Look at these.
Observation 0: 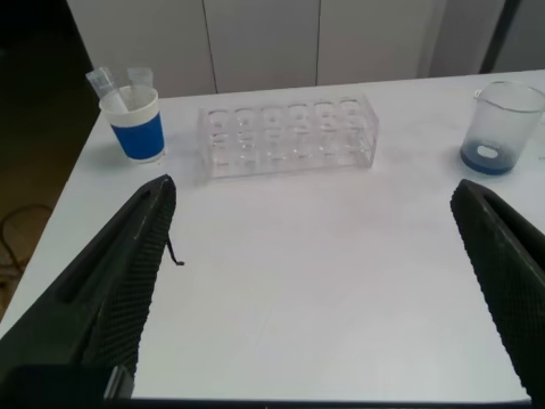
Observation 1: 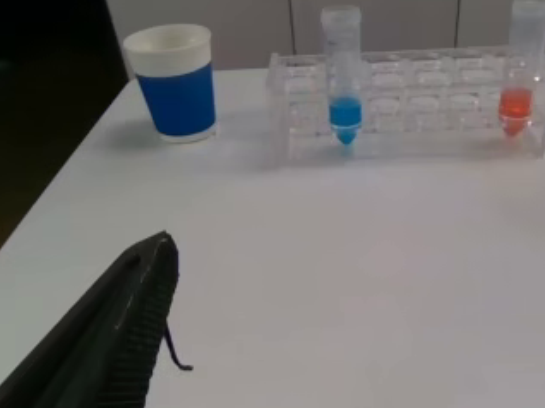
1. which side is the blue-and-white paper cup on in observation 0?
left
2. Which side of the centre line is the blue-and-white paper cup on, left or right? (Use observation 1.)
left
